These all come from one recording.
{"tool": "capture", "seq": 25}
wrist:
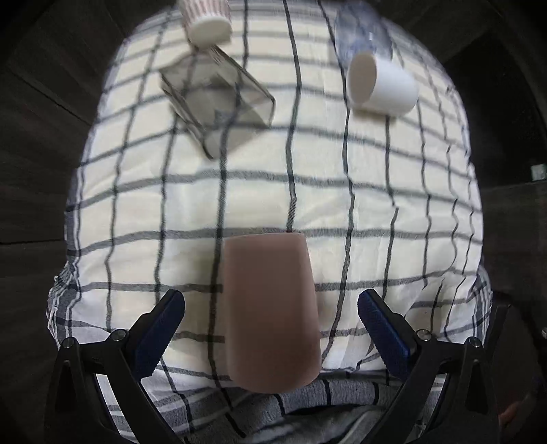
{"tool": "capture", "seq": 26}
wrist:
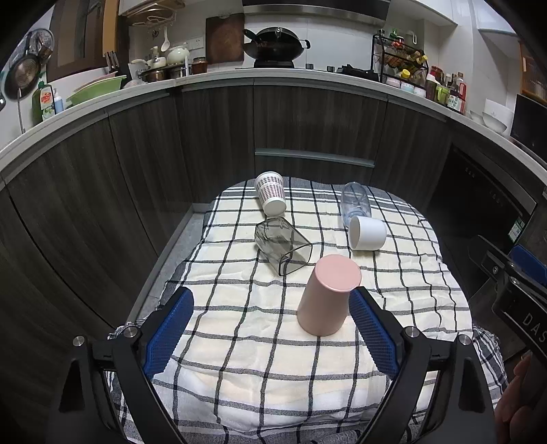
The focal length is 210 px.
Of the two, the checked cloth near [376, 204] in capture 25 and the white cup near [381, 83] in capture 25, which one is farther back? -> The checked cloth
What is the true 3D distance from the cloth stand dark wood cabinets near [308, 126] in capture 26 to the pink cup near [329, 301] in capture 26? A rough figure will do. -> Approximately 847 mm
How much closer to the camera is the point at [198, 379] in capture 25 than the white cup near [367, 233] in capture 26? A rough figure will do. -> 186 mm
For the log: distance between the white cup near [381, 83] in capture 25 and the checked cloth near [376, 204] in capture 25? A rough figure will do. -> Approximately 124 mm
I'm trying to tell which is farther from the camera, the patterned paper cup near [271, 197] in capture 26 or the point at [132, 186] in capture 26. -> The point at [132, 186] in capture 26
